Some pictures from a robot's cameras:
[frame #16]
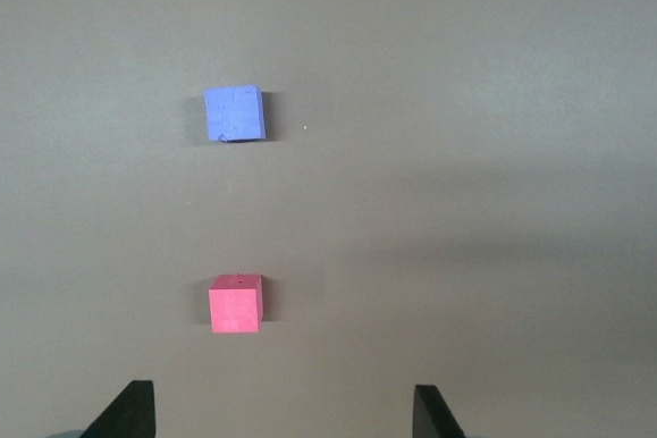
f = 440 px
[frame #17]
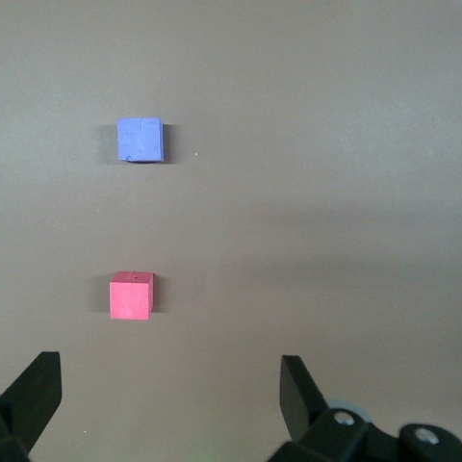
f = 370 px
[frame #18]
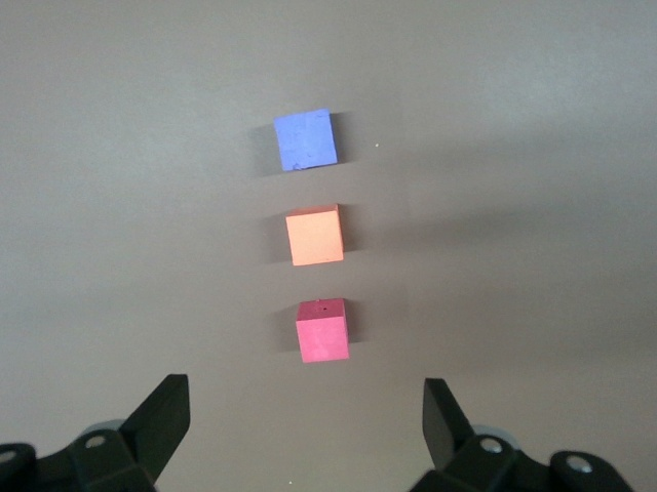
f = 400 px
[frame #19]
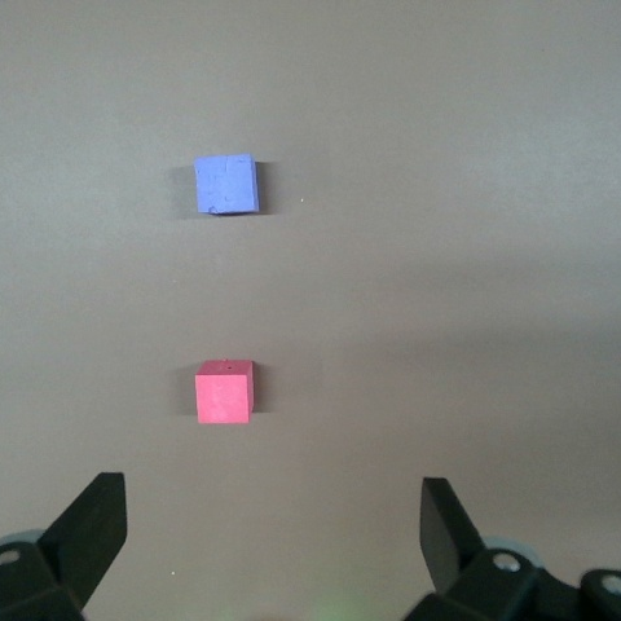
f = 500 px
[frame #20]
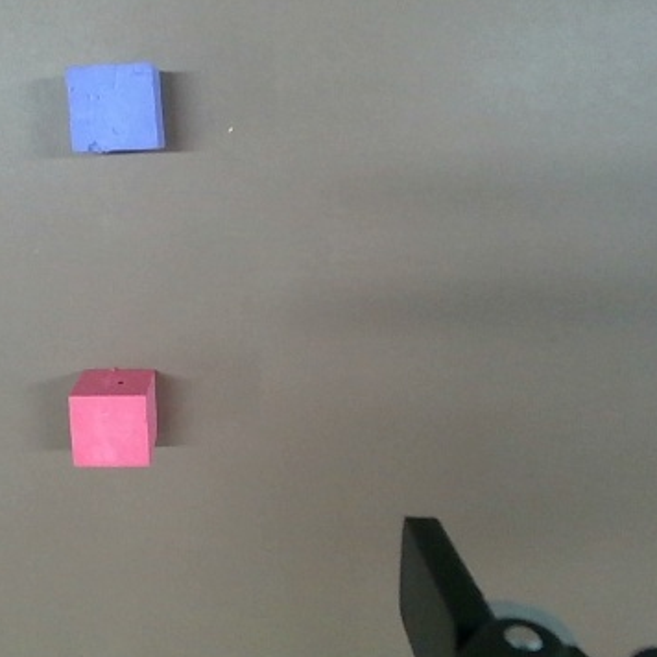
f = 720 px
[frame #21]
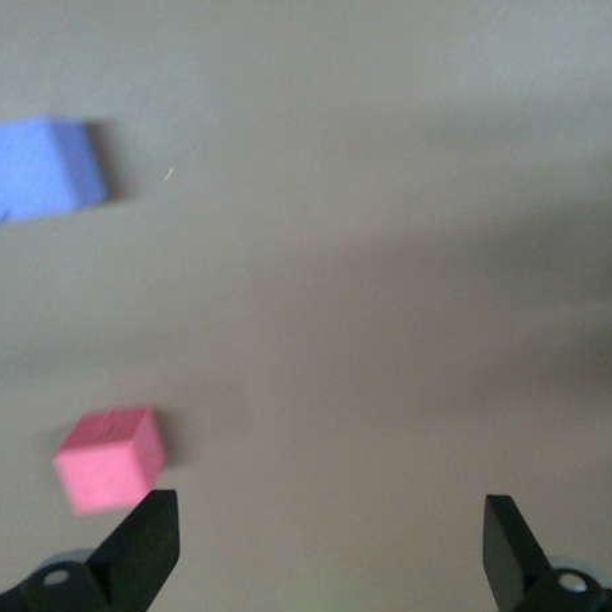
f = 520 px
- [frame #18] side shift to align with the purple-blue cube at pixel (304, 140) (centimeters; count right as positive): -2.0
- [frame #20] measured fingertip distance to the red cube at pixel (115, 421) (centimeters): 39.7
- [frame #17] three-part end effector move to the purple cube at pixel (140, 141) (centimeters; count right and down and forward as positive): (-6.8, -16.4, 38.6)
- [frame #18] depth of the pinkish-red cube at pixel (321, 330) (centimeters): 49.8
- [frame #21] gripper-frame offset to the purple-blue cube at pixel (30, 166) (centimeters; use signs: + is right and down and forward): (-20.7, -15.1, 18.4)
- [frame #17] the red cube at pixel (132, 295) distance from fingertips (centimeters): 41.8
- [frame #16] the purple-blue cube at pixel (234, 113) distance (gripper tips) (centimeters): 41.1
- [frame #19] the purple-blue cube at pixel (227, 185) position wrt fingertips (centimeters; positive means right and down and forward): (-7.5, -16.9, 39.1)
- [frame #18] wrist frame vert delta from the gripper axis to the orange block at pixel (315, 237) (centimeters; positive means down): -5.1
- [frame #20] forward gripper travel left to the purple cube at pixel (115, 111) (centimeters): 35.2
